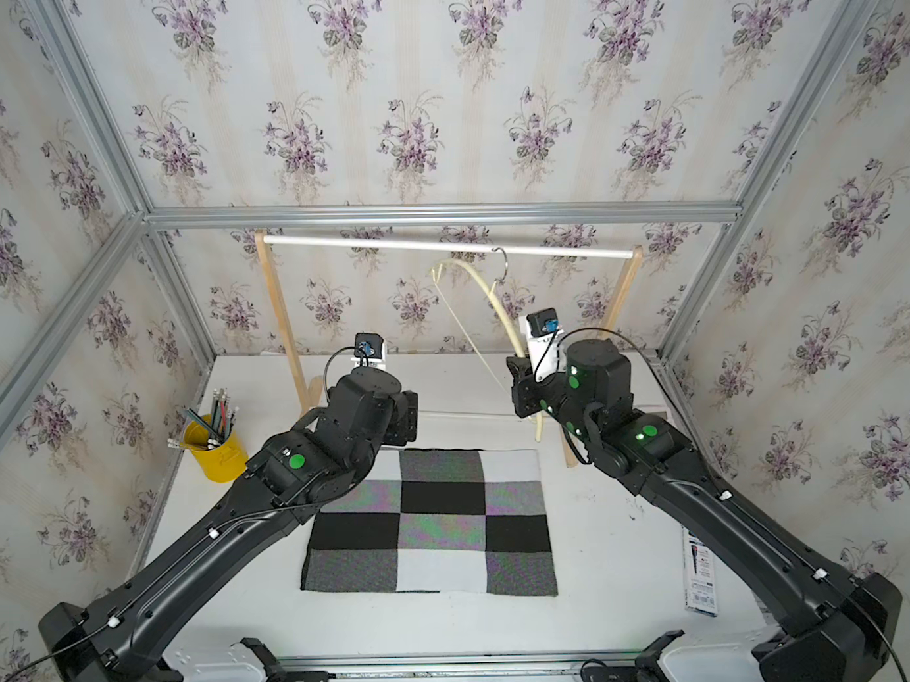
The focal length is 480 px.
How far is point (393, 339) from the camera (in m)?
1.248
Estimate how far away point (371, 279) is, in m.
1.119
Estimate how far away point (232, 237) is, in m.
1.028
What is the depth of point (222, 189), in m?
0.952
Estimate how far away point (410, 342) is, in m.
1.242
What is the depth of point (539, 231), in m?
1.034
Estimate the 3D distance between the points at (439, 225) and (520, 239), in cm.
18.1
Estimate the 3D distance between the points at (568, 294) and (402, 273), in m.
0.401
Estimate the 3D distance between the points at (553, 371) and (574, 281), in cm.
57.1
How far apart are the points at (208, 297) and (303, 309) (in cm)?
22.3
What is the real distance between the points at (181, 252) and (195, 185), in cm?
17.4
